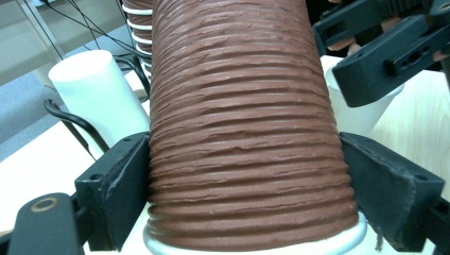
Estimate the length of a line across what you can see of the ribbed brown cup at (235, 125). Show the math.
Actual size ≈ 6.1 cm
Edge pixels: (152, 125), (334, 125)
Size in pixels = 334 − 152 = 182 px
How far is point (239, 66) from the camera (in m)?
0.064
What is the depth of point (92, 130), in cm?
18.6
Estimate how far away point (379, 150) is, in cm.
6.9
